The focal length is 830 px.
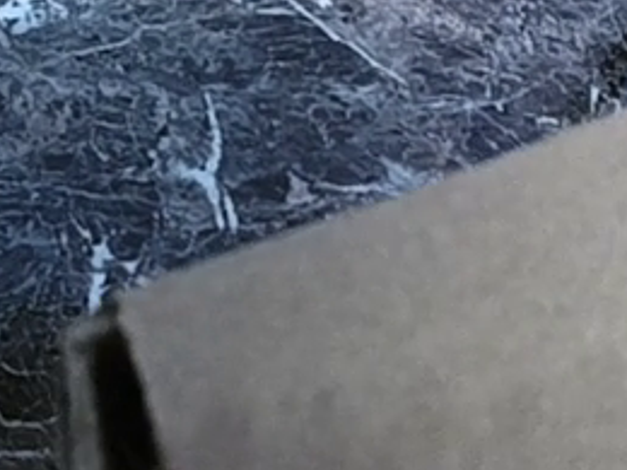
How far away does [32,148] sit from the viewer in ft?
1.040

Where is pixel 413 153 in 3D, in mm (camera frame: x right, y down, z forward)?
(47, -38, 388)

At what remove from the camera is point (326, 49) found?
1.328ft

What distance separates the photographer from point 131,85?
1.152 feet

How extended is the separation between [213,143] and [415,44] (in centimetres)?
14.2

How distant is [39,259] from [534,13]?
0.339 m

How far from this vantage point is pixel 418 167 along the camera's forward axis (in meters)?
0.385

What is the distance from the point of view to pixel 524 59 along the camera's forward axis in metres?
0.458

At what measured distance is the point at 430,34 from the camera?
44.0 centimetres

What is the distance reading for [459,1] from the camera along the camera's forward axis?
18.38 inches

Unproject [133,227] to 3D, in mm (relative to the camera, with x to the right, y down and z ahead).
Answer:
(-69, -2, 315)

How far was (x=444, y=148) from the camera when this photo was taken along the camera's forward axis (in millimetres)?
398

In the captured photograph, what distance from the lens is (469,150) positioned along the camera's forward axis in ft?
1.321

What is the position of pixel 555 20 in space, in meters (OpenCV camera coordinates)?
(0.154, -0.129, 0.492)
